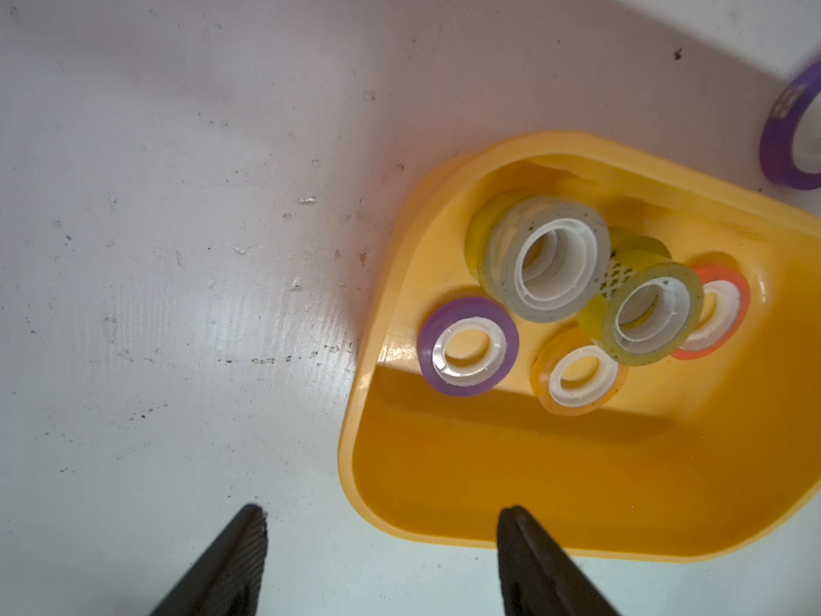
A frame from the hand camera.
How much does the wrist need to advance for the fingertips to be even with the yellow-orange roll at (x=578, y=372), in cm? About 12 centimetres
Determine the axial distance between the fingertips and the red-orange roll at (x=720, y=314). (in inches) About 5 inches
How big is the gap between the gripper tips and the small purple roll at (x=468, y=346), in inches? About 5 inches
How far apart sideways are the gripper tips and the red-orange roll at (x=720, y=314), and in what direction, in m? 0.19 metres to the right
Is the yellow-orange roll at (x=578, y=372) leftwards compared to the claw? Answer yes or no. No
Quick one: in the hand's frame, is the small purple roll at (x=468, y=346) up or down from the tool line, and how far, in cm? 2 centimetres down
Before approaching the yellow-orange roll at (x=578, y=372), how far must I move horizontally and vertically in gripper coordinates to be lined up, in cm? 12 centimetres to the right / 4 centimetres down
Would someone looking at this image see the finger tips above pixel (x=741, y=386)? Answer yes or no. No
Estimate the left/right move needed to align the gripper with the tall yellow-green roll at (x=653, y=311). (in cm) 13 centimetres to the right
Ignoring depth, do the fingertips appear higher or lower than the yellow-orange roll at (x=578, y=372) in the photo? Lower
